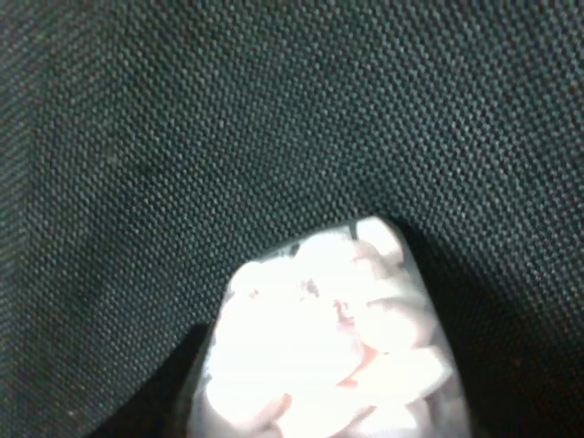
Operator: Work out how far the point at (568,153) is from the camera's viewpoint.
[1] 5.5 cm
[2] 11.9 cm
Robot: [2]
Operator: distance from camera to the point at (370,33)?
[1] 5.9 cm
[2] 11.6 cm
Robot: [2]
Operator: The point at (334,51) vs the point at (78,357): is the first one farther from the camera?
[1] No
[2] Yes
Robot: [1]
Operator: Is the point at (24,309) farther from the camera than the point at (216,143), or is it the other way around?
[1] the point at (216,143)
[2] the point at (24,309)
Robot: [2]
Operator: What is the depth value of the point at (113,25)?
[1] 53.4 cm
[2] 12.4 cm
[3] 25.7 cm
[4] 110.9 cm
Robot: [2]
